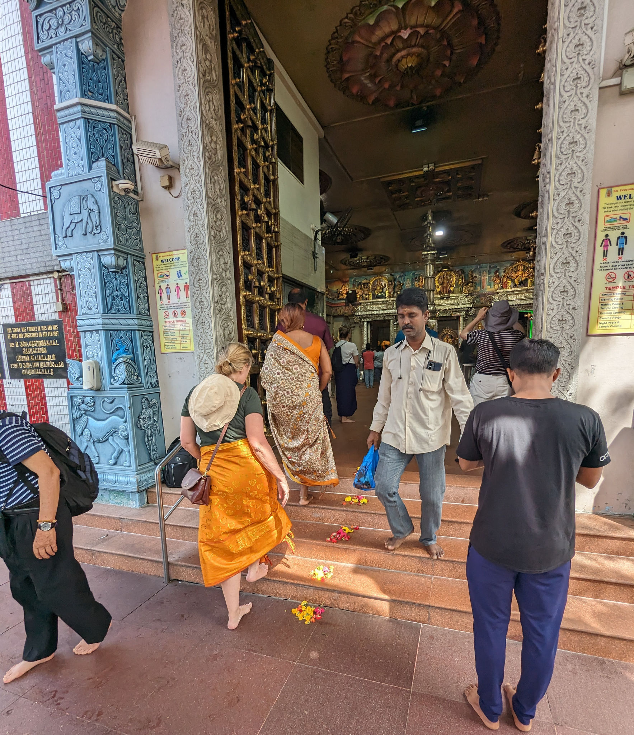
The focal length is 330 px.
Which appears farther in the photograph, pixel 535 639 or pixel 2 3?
pixel 2 3

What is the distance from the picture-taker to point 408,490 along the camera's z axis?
9.70 feet

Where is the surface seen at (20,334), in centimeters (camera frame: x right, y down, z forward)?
(-362, -41, 405)

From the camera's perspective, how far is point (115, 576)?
2.79 metres

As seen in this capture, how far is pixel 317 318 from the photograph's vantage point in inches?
127

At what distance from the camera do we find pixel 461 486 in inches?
114

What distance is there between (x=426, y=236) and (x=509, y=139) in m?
3.53

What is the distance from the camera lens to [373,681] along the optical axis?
1736 mm

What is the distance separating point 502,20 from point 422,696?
677 centimetres

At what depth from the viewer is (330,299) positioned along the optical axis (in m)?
17.4

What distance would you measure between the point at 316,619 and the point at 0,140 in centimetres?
598

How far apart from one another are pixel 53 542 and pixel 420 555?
2.27 meters

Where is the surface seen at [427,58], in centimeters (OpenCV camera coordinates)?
(151, -421, 450)

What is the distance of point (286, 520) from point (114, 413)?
7.14 feet

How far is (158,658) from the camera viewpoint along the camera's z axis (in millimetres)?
1957

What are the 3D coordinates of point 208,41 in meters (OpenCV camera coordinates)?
(-1.05, -3.15, 3.20)

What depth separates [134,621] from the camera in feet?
7.45

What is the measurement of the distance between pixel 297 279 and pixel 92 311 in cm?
304

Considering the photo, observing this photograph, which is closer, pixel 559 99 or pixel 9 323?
pixel 559 99

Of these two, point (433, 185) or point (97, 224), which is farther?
point (433, 185)

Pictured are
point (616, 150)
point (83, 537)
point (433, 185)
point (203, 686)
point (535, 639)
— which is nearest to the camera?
point (535, 639)

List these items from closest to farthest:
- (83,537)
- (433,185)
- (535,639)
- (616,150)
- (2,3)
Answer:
(535,639) < (616,150) < (83,537) < (2,3) < (433,185)

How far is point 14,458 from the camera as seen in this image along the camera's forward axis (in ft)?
5.27
